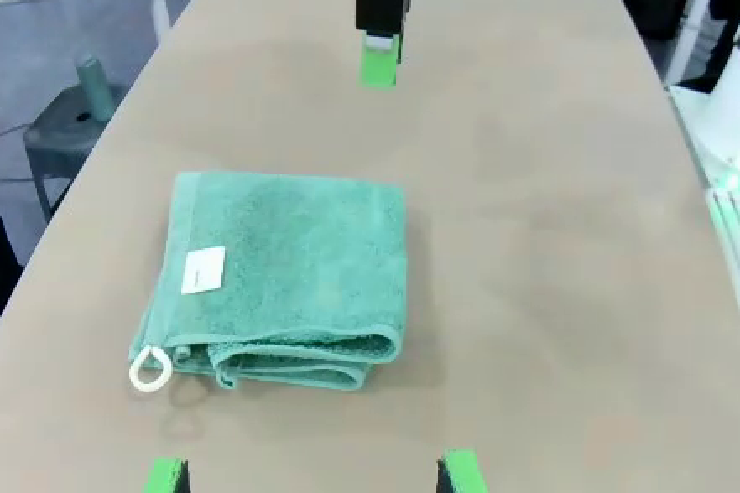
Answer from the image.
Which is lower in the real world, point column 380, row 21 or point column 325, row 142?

point column 325, row 142

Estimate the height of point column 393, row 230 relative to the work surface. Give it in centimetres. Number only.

3.4

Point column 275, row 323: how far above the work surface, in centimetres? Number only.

3.5

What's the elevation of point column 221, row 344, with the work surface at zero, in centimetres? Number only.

3.2

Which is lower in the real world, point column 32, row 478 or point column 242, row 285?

point column 32, row 478

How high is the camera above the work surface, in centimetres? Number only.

35.8

